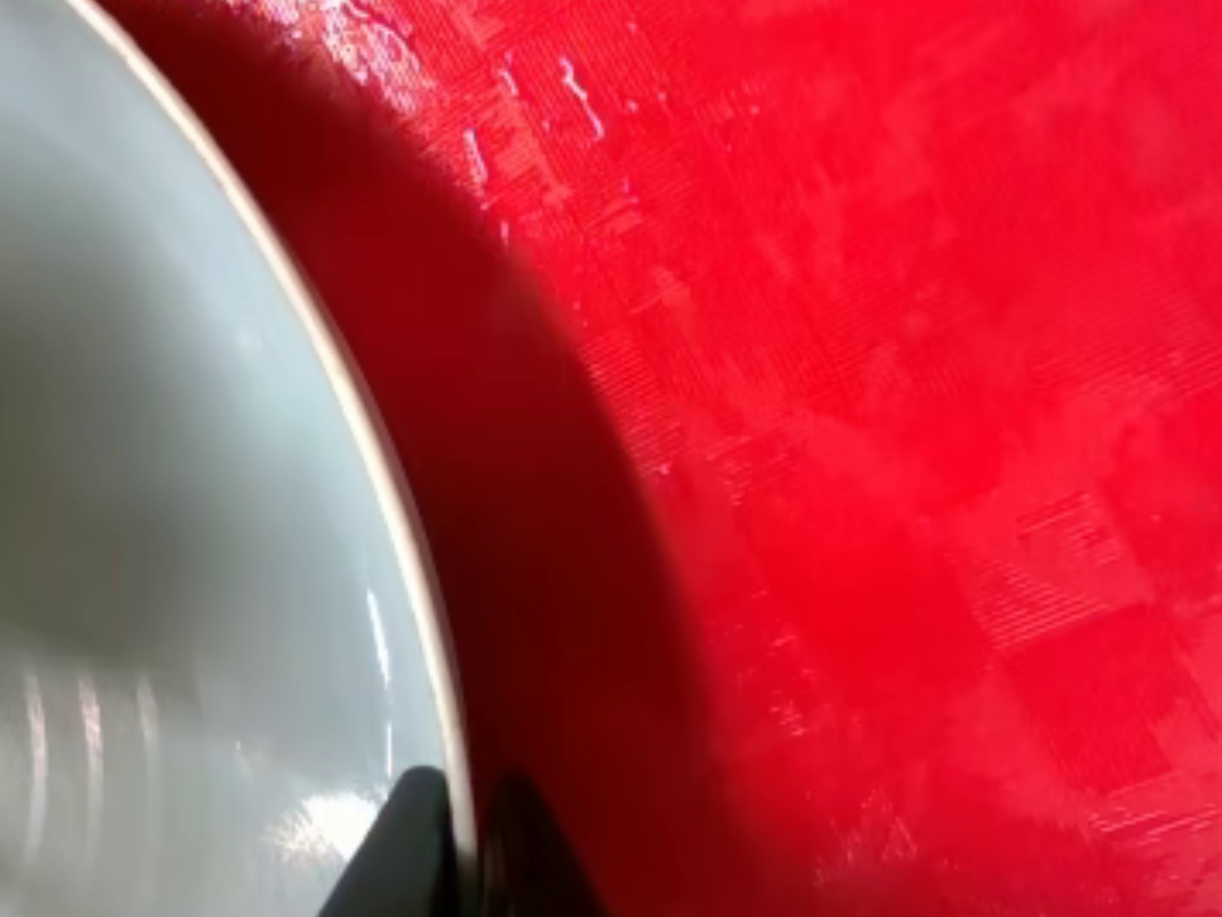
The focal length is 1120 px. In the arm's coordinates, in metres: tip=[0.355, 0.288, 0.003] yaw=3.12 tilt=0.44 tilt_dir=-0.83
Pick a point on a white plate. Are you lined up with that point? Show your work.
White plate: at (15, 781)
Where the gripper would land: (486, 789)
Offset right in the image ≈ -0.052 m
Offset up in the image ≈ -0.007 m
Image right, in the arm's axes = (cos(yaw), sin(yaw)) = (cos(3.12), sin(3.12)) = (-1.000, 0.022)
Image up, in the arm's axes = (-sin(yaw), cos(yaw)) = (-0.022, -1.000)
Move = offset right · image right + offset up · image up = -0.052 · (-1.000, 0.022) + (-0.007) · (-0.022, -1.000) = (0.052, 0.006) m
Goal = tip + move = (0.355, 0.288) + (0.052, 0.006) = (0.407, 0.294) m
Length of the move = √(0.052² + 0.006²) = 0.052 m
Lined up (within 0.02 m)? 0.052 ≥ 0.02, so no
